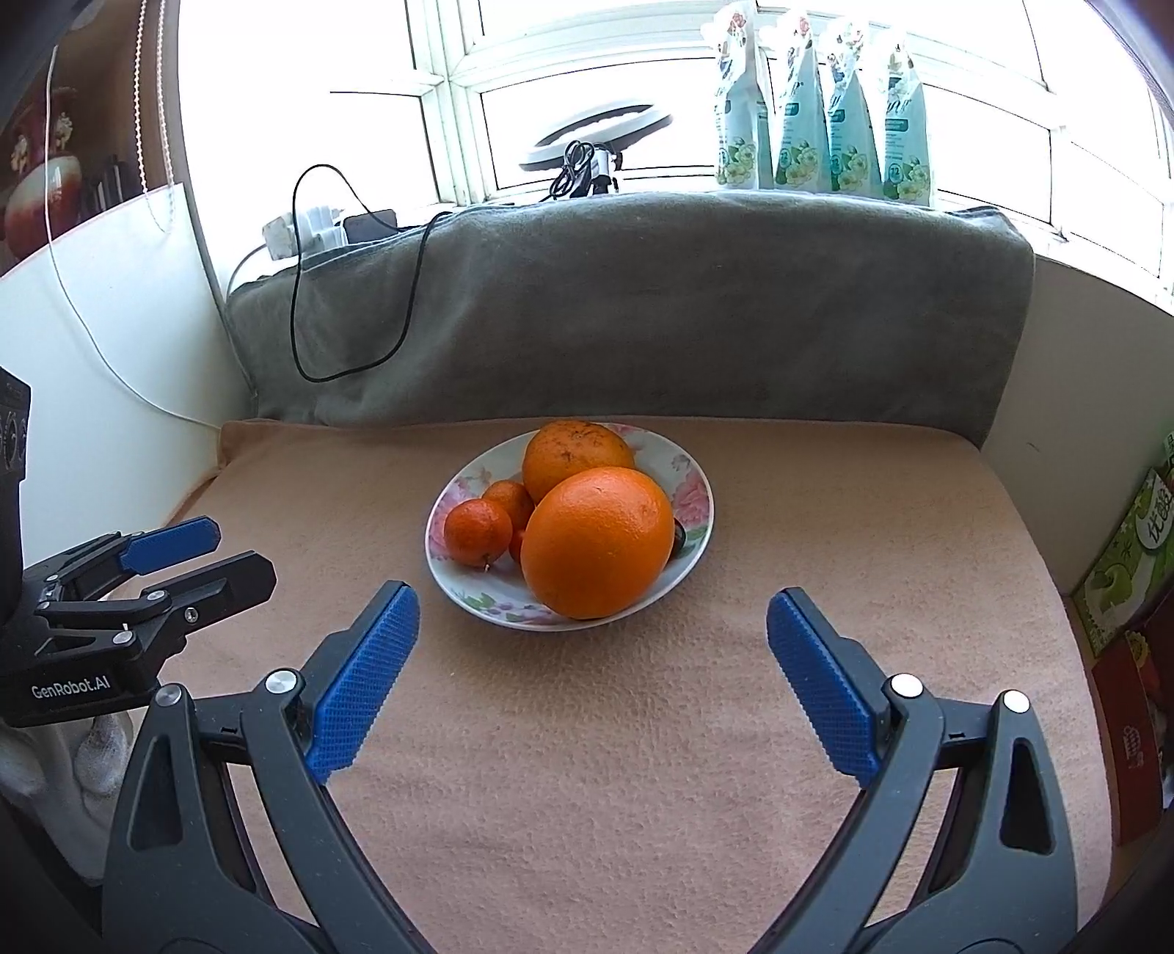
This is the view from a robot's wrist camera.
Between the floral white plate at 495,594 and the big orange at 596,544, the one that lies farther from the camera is the floral white plate.
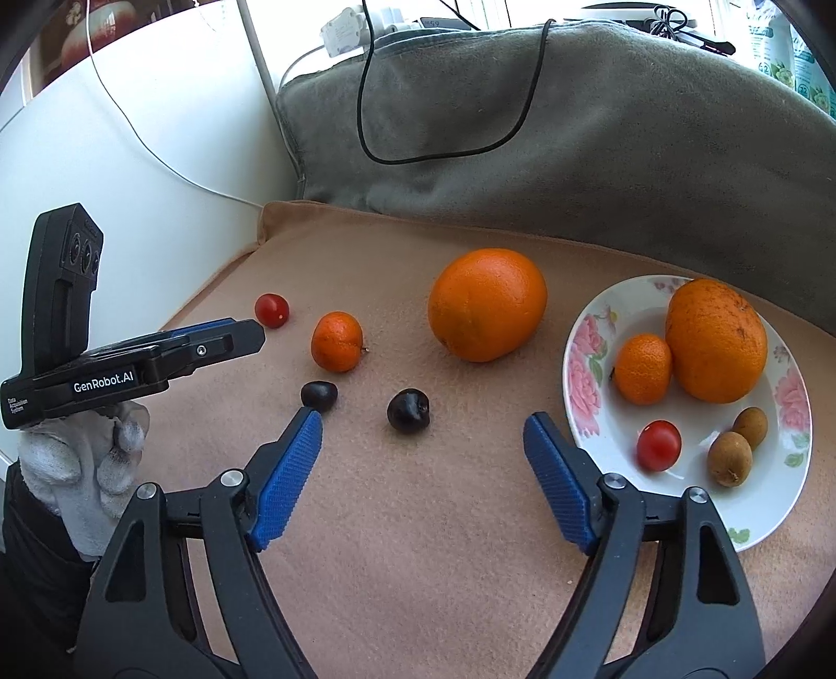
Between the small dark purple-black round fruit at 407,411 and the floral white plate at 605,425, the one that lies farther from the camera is the small dark purple-black round fruit.
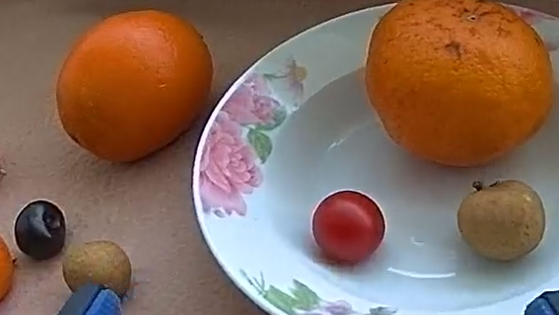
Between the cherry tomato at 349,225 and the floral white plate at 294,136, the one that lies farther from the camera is the floral white plate.
